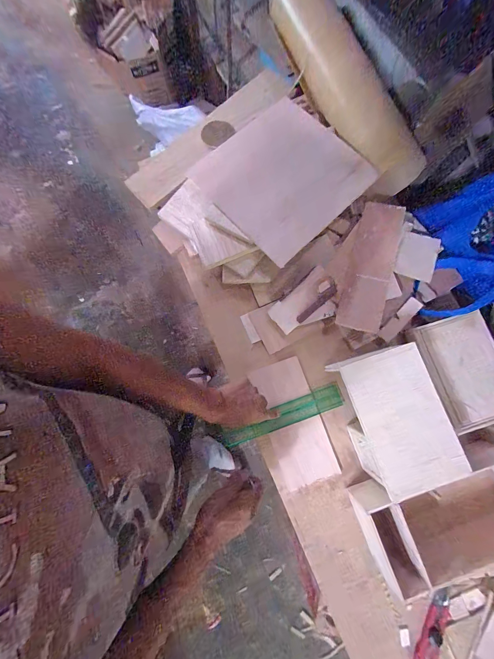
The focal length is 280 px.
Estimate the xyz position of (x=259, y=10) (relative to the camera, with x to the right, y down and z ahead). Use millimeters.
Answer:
(45, -1187, 1025)

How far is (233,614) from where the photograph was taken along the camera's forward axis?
1.223m

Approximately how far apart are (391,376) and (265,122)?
0.585 metres

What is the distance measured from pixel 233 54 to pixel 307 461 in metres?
1.575

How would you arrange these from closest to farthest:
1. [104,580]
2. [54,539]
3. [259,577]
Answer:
[54,539] < [104,580] < [259,577]

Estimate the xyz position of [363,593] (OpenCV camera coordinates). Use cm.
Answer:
(22.6, 51.2, 53.5)

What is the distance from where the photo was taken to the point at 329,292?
0.544 meters

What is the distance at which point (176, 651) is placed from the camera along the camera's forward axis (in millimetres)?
1160

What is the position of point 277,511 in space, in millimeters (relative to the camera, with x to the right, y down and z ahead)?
(138, 829, 1257)

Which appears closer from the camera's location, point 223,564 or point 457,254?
point 457,254

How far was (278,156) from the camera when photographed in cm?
59.4

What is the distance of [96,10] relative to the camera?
1.426 metres

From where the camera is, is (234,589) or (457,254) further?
(234,589)

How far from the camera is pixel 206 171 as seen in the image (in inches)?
23.35

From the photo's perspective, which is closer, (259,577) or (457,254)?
(457,254)

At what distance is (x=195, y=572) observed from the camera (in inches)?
49.31

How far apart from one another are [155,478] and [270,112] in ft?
2.427

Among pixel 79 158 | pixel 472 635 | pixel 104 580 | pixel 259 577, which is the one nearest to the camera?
pixel 104 580

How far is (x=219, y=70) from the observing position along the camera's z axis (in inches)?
50.32

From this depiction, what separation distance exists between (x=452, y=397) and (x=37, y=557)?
2.096ft

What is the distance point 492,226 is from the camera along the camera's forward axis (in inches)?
21.41

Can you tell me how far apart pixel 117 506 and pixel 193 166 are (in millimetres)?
624

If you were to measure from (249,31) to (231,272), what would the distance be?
1123 millimetres
